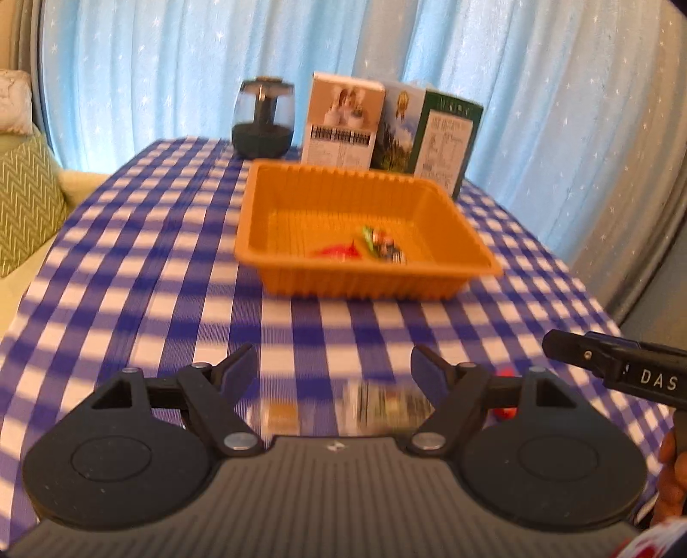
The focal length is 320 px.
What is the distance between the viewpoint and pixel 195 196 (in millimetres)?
438

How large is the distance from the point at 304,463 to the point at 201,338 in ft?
0.76

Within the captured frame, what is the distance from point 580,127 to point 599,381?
820mm

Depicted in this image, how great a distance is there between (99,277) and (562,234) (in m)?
1.26

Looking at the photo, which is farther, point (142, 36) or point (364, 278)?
point (142, 36)

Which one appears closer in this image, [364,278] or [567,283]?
[364,278]

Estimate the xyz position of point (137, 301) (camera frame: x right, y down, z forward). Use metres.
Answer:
(-0.192, 0.030, 0.269)

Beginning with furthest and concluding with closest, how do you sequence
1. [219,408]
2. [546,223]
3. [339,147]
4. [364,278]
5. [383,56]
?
[546,223], [383,56], [339,147], [364,278], [219,408]

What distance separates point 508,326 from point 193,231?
15.86 inches

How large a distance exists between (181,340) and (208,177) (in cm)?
34.8

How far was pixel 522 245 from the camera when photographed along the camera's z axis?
1.668ft

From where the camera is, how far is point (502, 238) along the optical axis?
514mm

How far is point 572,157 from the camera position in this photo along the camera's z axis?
74.4 centimetres

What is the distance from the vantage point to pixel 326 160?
1.930ft

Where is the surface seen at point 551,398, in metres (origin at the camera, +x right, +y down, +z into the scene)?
(0.063, 0.037, 0.072)

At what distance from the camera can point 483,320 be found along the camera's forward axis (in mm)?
339

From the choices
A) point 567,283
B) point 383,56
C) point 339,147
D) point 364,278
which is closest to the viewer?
point 364,278

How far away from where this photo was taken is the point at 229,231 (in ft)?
1.27

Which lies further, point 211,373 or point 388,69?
point 388,69

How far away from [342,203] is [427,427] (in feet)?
1.33

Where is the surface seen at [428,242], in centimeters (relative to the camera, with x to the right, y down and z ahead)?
(13.2, -4.1, 43.5)

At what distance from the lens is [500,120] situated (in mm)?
779

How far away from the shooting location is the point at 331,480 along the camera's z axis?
0.05 meters
